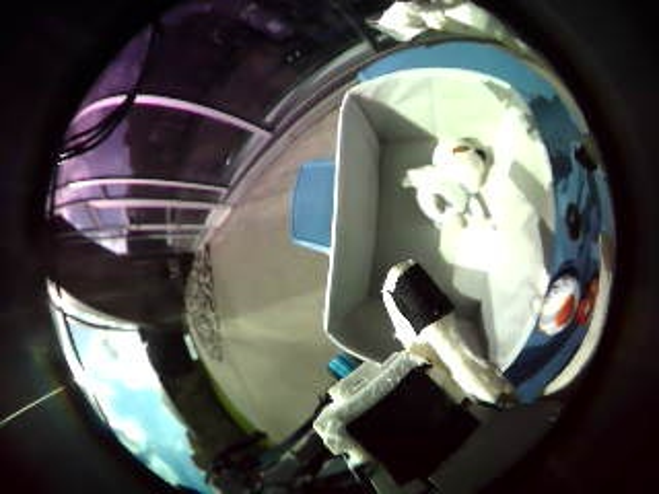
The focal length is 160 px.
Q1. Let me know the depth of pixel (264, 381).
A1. Looks like 236.5 centimeters.

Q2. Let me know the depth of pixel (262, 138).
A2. Looks like 133.0 centimeters.

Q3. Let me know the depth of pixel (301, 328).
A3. Looks like 155.3 centimeters.

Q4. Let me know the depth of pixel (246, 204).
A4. Looks like 206.4 centimeters.

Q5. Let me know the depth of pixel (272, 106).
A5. Looks like 118.4 centimeters.

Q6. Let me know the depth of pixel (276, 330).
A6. Looks like 183.0 centimeters.

